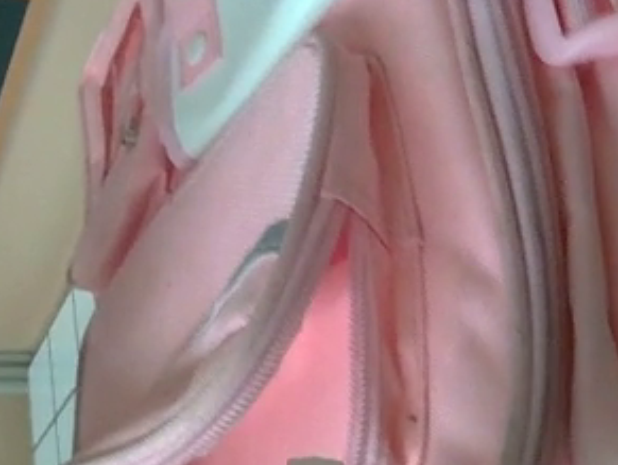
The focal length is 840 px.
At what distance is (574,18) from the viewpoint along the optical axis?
19.4 cm

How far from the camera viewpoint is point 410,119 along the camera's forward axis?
0.687 ft

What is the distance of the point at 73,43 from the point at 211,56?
0.34 meters

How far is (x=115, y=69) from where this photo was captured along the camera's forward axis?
44.7 centimetres

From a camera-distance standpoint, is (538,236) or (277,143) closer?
(538,236)

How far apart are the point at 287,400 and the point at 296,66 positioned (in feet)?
0.30

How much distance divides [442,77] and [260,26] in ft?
0.27

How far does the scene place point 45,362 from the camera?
892 mm

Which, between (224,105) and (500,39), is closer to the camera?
(500,39)

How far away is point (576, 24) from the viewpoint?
0.633 ft

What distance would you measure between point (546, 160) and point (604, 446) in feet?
0.21

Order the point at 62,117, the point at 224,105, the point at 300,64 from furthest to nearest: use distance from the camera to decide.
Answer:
1. the point at 62,117
2. the point at 224,105
3. the point at 300,64

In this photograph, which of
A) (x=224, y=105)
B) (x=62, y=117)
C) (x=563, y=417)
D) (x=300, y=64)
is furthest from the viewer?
(x=62, y=117)

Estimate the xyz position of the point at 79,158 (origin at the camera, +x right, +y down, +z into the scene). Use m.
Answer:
(-0.197, -0.064, 0.712)

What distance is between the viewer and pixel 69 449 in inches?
31.46

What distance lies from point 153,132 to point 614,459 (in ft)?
0.75

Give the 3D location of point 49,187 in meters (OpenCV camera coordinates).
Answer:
(-0.232, -0.040, 0.740)

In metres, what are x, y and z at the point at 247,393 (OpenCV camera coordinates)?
(-0.014, 0.036, 0.188)

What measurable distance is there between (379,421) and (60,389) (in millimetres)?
706

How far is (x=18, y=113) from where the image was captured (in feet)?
2.14

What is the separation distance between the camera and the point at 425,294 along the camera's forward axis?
0.20 metres

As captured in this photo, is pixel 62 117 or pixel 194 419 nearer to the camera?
pixel 194 419

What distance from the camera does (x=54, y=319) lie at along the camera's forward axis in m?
0.89
